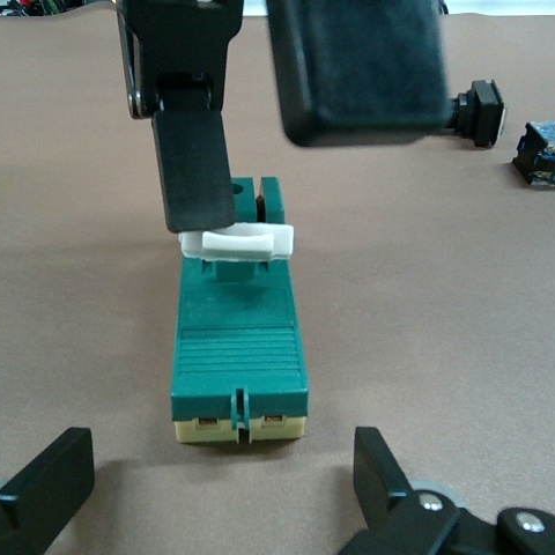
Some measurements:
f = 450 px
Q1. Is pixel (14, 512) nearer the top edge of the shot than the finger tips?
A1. no

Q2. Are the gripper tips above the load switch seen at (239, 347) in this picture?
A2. no

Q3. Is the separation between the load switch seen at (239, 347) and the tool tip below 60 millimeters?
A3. yes

